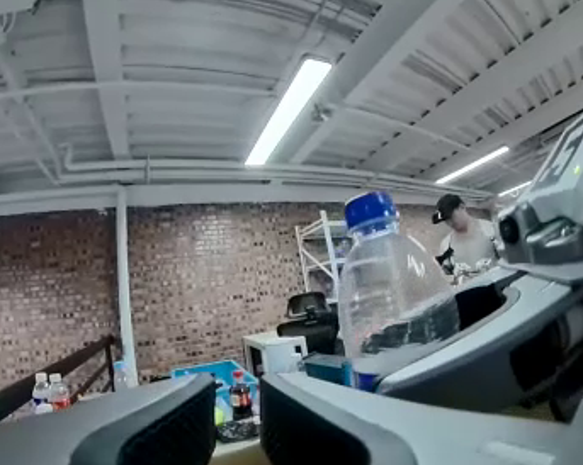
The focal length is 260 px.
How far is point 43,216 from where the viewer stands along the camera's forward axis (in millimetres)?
1930

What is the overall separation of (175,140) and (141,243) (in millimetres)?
1188

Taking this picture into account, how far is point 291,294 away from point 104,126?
108.86 inches

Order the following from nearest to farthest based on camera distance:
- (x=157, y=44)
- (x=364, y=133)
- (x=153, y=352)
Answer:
(x=157, y=44)
(x=153, y=352)
(x=364, y=133)

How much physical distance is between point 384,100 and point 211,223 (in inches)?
93.53

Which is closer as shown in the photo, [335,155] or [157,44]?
[157,44]

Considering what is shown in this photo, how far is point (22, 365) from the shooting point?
143.0 centimetres

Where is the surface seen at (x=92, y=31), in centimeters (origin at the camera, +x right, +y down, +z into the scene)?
(-100.5, -114.6, 93.2)

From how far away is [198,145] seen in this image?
2705mm

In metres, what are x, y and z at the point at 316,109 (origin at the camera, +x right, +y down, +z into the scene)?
(0.219, -0.949, 1.923)

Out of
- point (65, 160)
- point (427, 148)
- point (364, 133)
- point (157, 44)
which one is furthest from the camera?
point (427, 148)

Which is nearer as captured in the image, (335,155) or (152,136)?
(152,136)

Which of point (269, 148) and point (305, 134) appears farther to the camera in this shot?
point (305, 134)

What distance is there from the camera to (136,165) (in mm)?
2095

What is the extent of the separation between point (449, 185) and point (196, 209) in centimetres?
457.8

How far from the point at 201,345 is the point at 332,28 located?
3.093 m

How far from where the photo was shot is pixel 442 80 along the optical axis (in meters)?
2.444

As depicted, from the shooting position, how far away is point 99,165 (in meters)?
1.912

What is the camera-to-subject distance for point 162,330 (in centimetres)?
225.5

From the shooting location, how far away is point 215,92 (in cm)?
204.7

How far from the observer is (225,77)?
1909 mm

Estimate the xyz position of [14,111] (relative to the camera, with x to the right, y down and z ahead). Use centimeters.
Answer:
(-214.2, -106.3, 121.9)

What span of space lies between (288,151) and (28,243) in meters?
3.037
